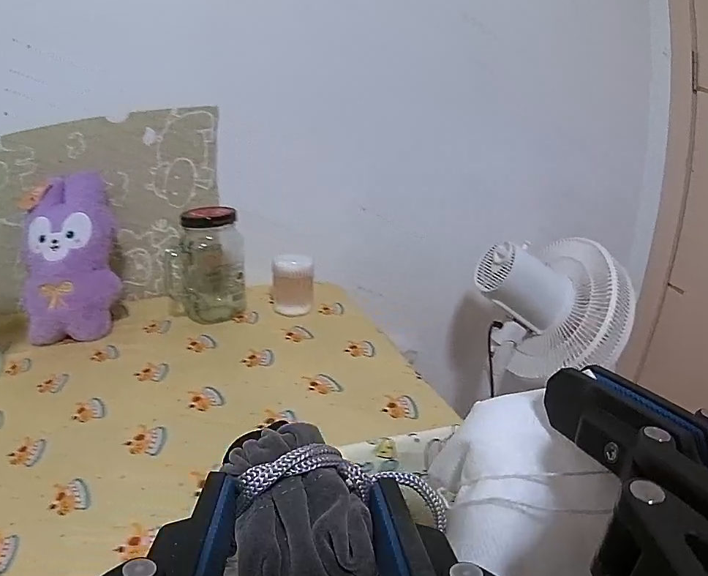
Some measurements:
[request] camera to point (371, 227) distance pls
[centimeters]
[reply] 73.2
[request] For point (292, 385) and point (508, 121), which is farther from the camera?
[reply] point (508, 121)
[request] depth of point (52, 20)
[centimeters]
[reply] 43.2
[request] Are the camera and point (318, 255) separated by more than 30 cm? Yes or no?
[reply] Yes
[request] Compute the depth of point (272, 458) in camera coordinates. [centimeters]
[reply] 11.8
[request] What is the true 3D distance from point (508, 121) to point (52, 20) in centimeters?
[reply] 75.1
[request] How far is point (131, 315) from me, looking through this camera in centimeters?
[reply] 56.9
[request] Next, the distance between point (371, 227) and point (131, 315). [centimeters]
[reply] 39.4
